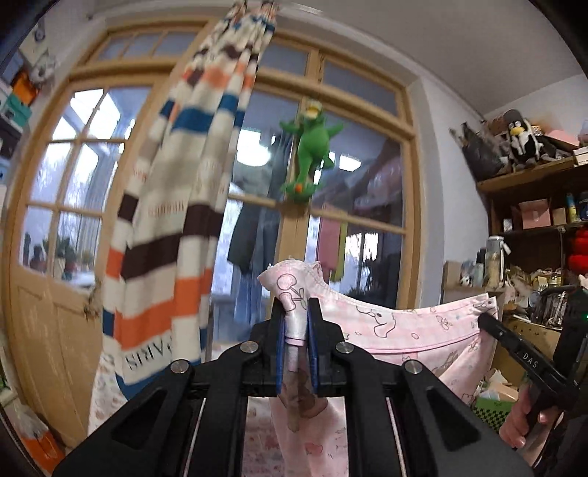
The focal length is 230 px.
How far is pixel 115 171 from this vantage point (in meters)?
0.598

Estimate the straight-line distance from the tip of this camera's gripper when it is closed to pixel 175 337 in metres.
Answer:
0.338

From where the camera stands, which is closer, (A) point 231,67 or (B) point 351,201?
(A) point 231,67

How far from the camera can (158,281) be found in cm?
36.6

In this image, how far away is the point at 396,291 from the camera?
0.940m

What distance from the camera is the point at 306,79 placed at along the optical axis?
2.556 feet

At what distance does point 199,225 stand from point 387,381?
400mm

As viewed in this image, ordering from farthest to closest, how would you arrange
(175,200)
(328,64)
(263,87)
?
1. (328,64)
2. (263,87)
3. (175,200)

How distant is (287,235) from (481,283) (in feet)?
2.400

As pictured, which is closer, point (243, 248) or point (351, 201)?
point (243, 248)

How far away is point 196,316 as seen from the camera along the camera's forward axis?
384 millimetres

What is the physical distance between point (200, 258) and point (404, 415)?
1.356 feet

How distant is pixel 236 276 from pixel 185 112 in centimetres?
53.1

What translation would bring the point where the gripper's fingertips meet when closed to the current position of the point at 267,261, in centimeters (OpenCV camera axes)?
(-8.6, 2.2, 62.8)

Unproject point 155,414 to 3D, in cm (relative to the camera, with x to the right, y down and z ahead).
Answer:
(-4.3, 5.3, 4.5)

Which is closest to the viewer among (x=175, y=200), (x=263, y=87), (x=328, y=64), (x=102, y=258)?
(x=175, y=200)

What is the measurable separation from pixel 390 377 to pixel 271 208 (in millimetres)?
717

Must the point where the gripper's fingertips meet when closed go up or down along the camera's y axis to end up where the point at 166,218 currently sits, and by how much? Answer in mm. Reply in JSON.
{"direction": "up", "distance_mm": 84}

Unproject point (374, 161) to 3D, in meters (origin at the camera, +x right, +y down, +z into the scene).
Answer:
(0.363, -0.371, 0.914)

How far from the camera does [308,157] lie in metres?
0.724

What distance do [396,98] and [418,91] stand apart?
0.147 m

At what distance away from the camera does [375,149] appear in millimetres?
920

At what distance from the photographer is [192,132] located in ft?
1.267

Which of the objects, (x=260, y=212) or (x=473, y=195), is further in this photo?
(x=473, y=195)

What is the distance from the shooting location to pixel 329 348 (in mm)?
78

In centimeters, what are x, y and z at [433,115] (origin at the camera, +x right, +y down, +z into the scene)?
(73.6, -67.8, 86.5)

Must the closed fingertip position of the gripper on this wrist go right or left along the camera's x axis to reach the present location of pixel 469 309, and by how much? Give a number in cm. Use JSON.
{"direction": "right", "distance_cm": 19.7}
